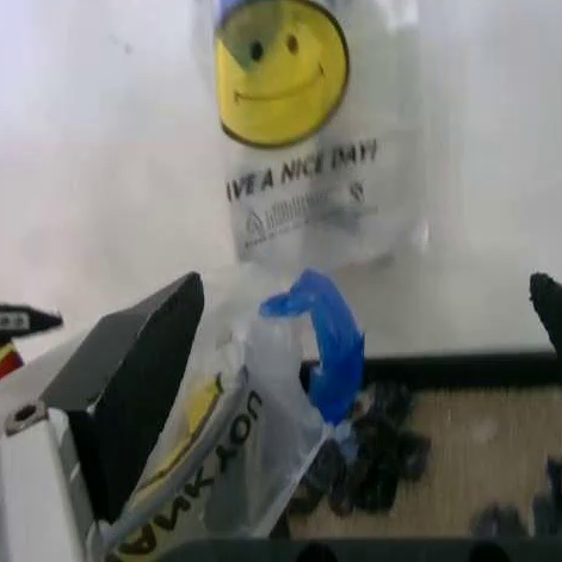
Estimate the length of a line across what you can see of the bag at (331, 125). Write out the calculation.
Real size ≈ 21.5 cm
Endpoints: (223, 130), (418, 122)
Size in the image = sqrt((418 - 223)^2 + (130 - 122)^2) = 195 px
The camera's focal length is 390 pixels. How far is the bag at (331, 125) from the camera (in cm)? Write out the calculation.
Depth = focal length * real size / size in the image = 390 * 21.5 / 195 = 43.0 cm
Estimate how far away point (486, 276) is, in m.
0.50
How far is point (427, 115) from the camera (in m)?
0.45
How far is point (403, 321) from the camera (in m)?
0.56
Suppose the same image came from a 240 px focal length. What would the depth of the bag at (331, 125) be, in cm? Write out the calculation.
Depth = focal length * real size / size in the image = 240 * 21.5 / 195 = 26.5 cm
